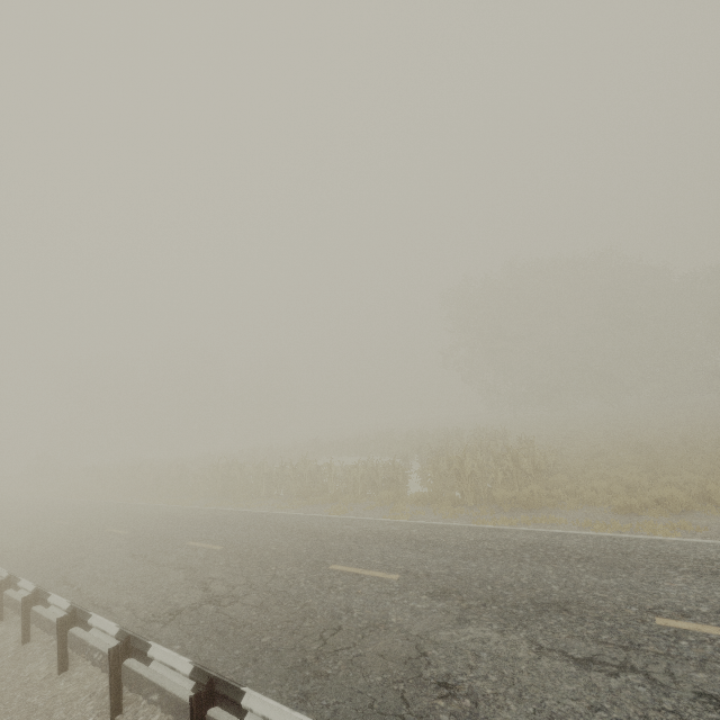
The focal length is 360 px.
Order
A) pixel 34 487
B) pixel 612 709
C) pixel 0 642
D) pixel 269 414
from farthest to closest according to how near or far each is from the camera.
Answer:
pixel 269 414 → pixel 34 487 → pixel 0 642 → pixel 612 709

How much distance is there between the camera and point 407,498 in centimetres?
1384

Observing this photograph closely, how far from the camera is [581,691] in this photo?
405 centimetres

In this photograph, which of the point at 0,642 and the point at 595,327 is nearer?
the point at 0,642

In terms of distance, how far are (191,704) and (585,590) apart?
593 cm

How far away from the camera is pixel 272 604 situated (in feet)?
22.6

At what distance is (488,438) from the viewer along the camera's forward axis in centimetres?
1869

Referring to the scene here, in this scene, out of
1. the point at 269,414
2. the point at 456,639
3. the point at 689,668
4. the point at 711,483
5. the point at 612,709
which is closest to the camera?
the point at 612,709

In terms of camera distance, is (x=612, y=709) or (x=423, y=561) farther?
(x=423, y=561)

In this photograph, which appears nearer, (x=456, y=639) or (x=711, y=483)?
(x=456, y=639)

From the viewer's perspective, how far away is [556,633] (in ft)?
16.4

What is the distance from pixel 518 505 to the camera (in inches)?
454

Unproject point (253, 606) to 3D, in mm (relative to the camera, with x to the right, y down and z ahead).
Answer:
(-2040, 4737, 6906)

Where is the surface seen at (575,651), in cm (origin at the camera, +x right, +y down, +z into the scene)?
(277, 376, 463)

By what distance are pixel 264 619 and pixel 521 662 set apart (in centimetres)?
426

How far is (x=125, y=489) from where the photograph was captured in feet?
87.4

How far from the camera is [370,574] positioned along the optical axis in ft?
24.7

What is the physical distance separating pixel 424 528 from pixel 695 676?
258 inches

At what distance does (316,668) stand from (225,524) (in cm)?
924

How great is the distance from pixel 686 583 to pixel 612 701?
3194 mm
